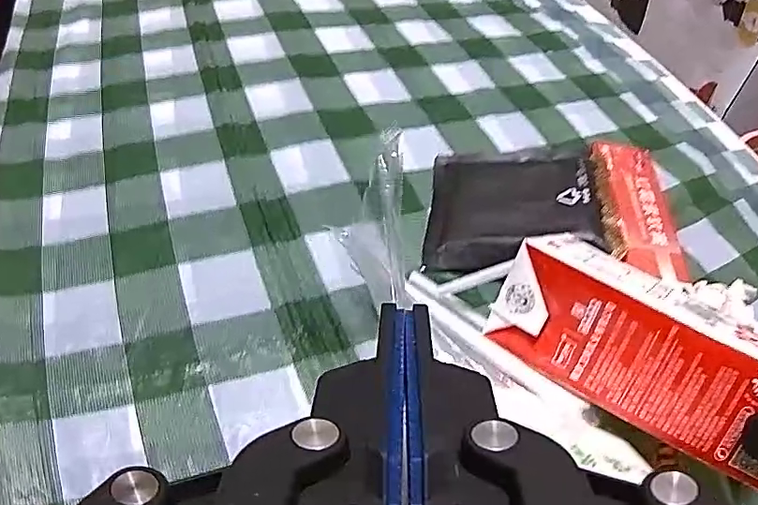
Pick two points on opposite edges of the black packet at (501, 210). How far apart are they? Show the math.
Actual size ≈ 7.8 cm
Edges: (429, 214), (598, 206)
Apparent size = √((598 − 429)² + (214 − 206)²) = 169 px
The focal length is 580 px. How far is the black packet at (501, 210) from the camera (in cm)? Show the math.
Distance from the camera = focal length × actual size ÷ apparent size = 580 × 7.8 ÷ 169 = 26.8 cm
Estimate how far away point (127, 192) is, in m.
0.247
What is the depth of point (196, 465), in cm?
16.4
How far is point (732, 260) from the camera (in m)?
0.276
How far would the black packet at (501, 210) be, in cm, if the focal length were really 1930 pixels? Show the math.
Distance from the camera = focal length × actual size ÷ apparent size = 1930 × 7.8 ÷ 169 = 89.1 cm
